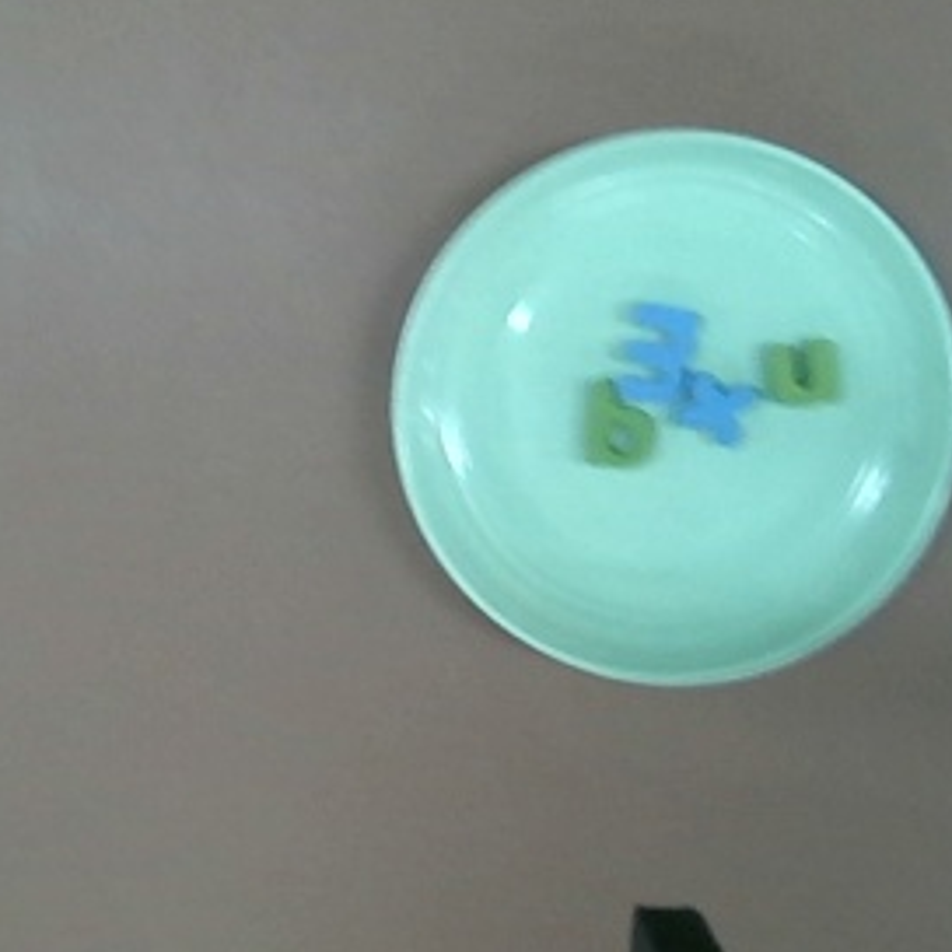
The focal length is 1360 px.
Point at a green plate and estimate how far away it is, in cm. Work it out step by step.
Pixel: (649, 551)
Edges: (679, 131), (679, 684)
Size in the image = 684 - 131 = 553 px
Physical size: about 20.2 cm
Distance = focal length * physical size / size in the image = 1360 * 20.2 / 553 = 49.7 cm
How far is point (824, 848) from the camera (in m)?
0.53
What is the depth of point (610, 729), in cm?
53.5
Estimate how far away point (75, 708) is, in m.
0.57
